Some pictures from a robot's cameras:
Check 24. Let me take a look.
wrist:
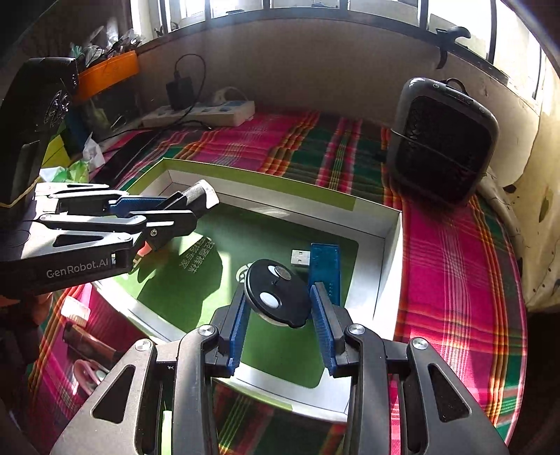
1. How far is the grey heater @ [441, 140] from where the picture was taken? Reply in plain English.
I'd say 15.0 cm.
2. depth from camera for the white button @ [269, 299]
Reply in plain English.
The camera is 10.1 cm from the white button @ [269, 299].
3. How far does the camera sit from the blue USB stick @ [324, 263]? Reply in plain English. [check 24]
Roughly 14.1 cm.
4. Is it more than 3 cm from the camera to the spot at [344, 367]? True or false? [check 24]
True
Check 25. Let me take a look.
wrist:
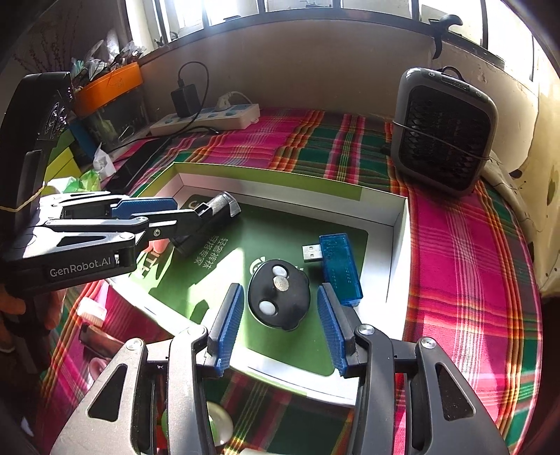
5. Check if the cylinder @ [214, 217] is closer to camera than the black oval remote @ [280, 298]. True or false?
False
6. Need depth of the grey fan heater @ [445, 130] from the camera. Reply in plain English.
Somewhere near 14.6 cm.
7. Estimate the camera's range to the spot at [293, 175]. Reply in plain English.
17.2 cm or so.
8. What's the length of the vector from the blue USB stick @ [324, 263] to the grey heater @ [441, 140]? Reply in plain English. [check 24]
Straight line: 17.0 cm.
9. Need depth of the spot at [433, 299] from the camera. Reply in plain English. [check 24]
13.5 cm from the camera.
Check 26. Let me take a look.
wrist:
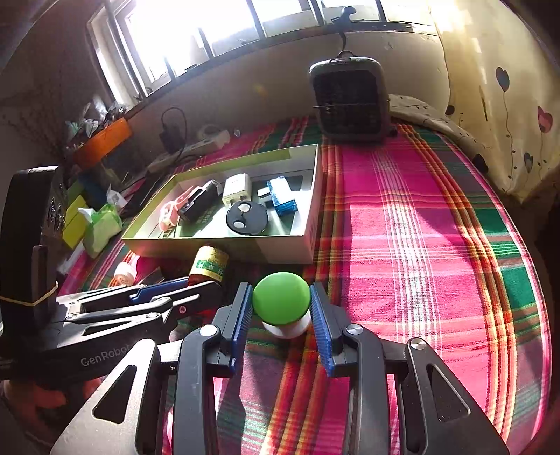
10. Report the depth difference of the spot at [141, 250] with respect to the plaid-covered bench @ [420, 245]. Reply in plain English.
About 8.2 cm further away.
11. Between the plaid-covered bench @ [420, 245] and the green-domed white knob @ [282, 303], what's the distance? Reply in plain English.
My estimate is 12.2 cm.
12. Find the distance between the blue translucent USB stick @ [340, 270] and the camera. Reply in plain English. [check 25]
It's about 13.5 cm away.
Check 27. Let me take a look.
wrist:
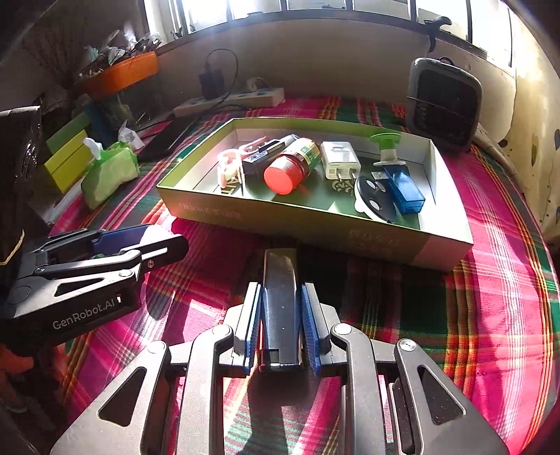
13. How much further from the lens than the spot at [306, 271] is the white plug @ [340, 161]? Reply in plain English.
4.0 cm, approximately.
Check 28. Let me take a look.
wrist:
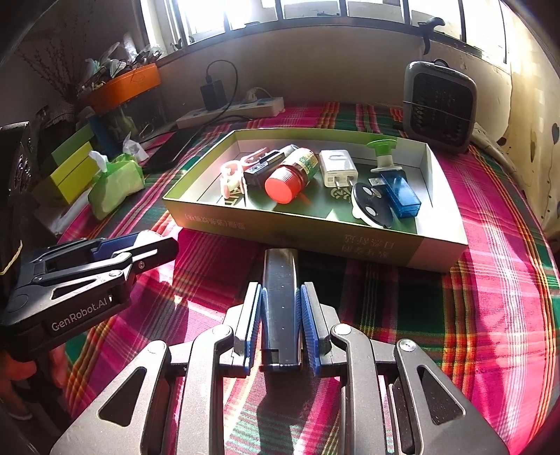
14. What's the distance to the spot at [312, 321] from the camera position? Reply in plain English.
8.2 cm, roughly.
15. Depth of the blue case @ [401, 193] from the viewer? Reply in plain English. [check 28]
Somewhere near 16.2 cm.
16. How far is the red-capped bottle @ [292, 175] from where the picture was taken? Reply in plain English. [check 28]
It's about 17.5 cm away.
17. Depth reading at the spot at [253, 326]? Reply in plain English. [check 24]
Maybe 13.1 cm.
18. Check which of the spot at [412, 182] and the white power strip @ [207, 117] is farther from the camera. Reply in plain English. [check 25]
The more distant is the white power strip @ [207, 117].
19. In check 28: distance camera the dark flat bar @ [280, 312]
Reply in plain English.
10.4 cm or so.
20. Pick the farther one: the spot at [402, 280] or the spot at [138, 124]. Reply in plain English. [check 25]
The spot at [138, 124], it's more distant.
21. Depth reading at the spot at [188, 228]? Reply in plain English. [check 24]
Maybe 15.0 cm.
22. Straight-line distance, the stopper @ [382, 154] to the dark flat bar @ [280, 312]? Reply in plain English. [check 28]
The distance is about 17.5 cm.
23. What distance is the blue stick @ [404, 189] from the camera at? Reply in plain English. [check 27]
Somewhere near 15.4 cm.
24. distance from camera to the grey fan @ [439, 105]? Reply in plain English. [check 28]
Estimated at 19.3 cm.
